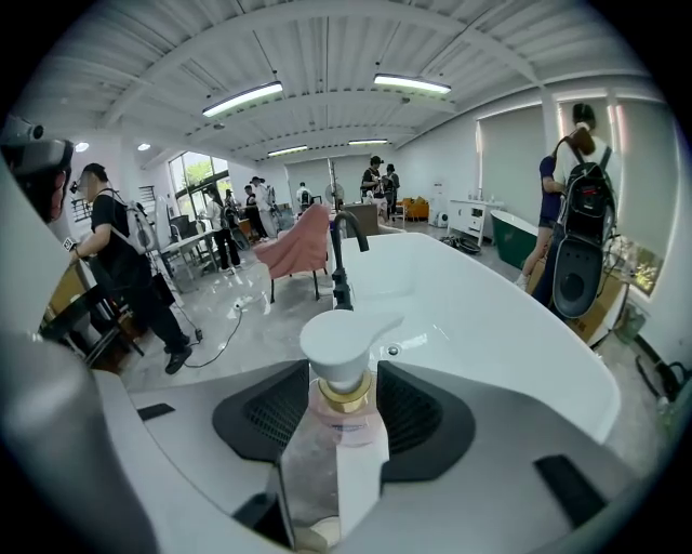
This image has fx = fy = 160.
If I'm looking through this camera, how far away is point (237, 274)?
233 centimetres.

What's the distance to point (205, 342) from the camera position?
Close to 112 centimetres.

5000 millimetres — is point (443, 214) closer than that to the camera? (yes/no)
yes

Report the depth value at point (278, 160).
Point (278, 160) sits about 422 centimetres away.

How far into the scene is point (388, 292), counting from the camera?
It's 119 centimetres away.

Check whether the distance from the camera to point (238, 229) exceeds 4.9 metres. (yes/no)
no

